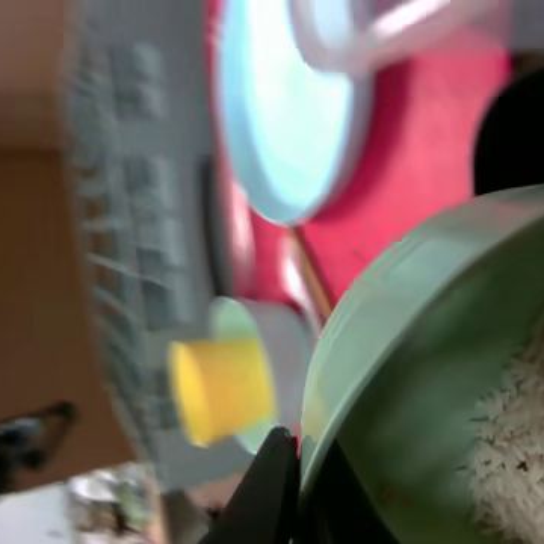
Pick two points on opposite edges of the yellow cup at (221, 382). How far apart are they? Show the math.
Actual size: about 6.5 cm
Edges: (214, 340), (230, 433)
Size in pixels = sqrt((230 - 214)^2 + (433 - 340)^2) = 94 px
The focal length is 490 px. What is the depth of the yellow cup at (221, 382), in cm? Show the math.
Depth = focal length * actual size / size in pixels = 490 * 6.5 / 94 = 33.9 cm
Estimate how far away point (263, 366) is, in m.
0.341
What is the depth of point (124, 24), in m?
0.410
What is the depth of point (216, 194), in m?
0.456
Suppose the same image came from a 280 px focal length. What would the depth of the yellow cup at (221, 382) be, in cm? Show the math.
Depth = focal length * actual size / size in pixels = 280 * 6.5 / 94 = 19.4 cm
